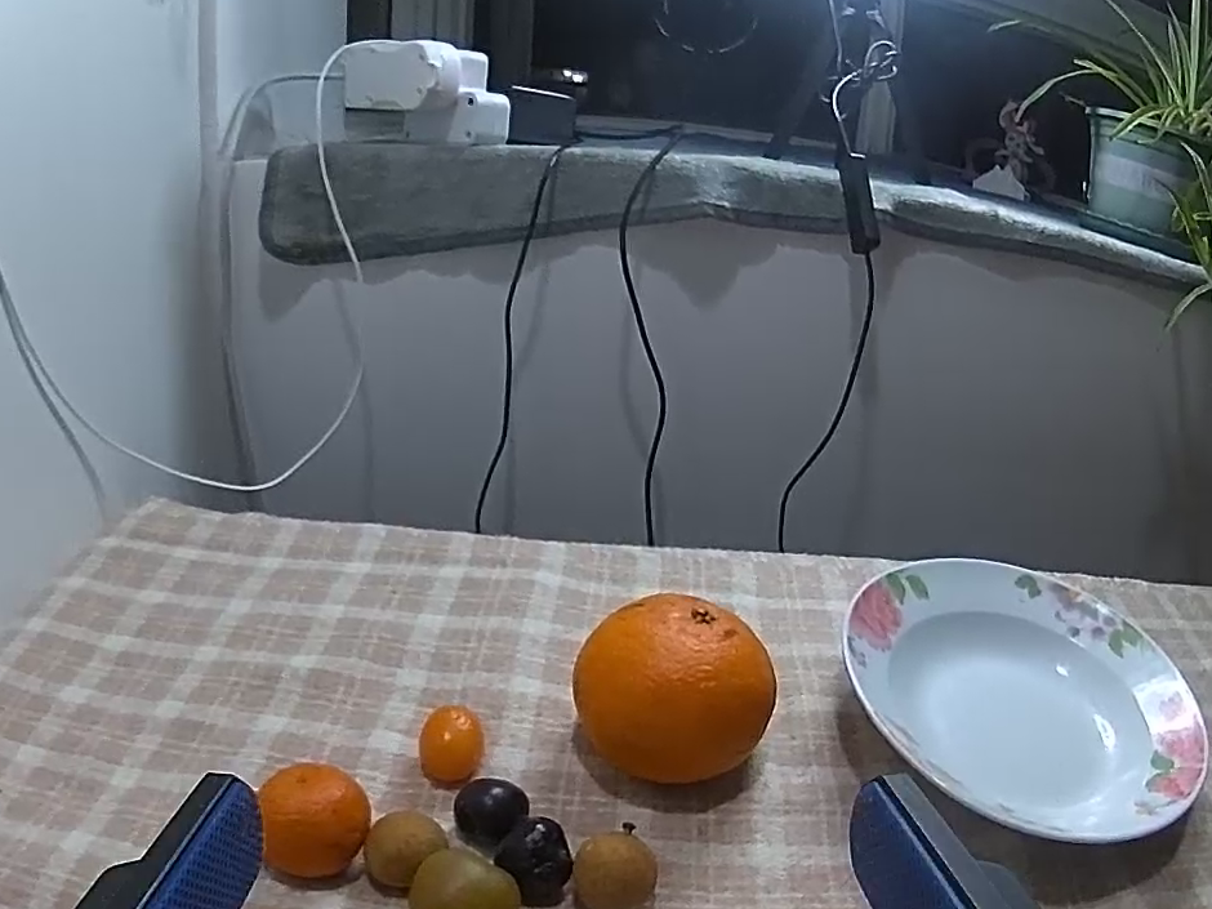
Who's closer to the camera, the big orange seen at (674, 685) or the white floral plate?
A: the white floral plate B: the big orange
B
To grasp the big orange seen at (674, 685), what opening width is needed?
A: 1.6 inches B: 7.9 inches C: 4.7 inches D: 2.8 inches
D
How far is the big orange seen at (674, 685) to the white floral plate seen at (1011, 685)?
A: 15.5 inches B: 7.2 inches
B
